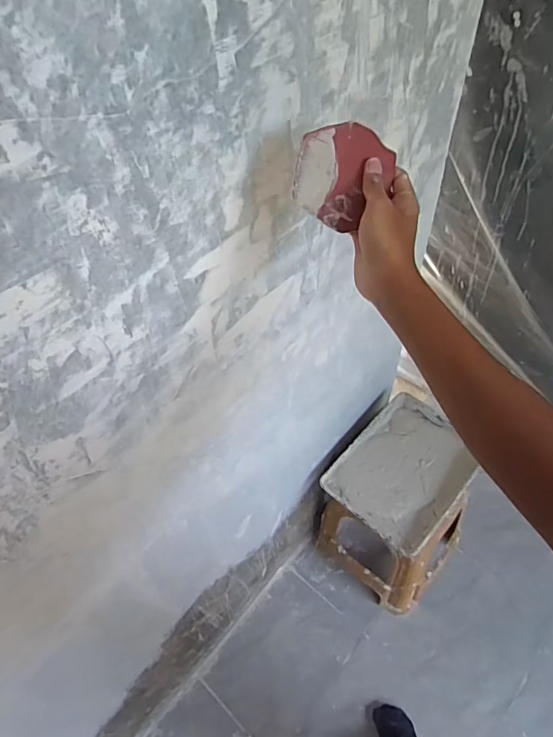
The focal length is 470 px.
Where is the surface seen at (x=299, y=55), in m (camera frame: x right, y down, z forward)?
(0.023, -0.308, 0.458)

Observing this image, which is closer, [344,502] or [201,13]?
[201,13]

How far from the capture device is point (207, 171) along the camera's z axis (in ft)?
1.46

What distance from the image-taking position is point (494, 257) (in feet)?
3.55

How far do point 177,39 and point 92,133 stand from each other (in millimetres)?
100

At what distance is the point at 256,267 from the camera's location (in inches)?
22.56

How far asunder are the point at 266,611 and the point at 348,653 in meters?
0.26

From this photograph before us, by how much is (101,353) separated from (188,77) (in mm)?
256

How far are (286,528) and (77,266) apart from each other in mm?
1055

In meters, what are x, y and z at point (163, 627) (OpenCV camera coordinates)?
(-0.233, 0.535, 0.961)

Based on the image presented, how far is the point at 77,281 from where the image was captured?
395 millimetres

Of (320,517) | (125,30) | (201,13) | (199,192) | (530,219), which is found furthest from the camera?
(320,517)

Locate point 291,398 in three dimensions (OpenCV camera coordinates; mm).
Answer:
(28, 55, 844)

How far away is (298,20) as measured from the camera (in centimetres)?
43.5

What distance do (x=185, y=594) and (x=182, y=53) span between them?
37.54 inches

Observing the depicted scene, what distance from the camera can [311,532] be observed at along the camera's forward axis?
1.50 metres

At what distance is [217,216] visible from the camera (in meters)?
0.48

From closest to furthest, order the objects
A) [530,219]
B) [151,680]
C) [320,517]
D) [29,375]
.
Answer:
[29,375] → [530,219] → [151,680] → [320,517]

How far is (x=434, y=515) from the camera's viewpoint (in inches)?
42.47

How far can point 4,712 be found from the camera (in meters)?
0.64

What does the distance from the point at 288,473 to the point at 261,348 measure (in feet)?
1.58

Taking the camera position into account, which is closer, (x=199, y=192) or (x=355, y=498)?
(x=199, y=192)

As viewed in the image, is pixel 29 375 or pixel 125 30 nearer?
pixel 125 30
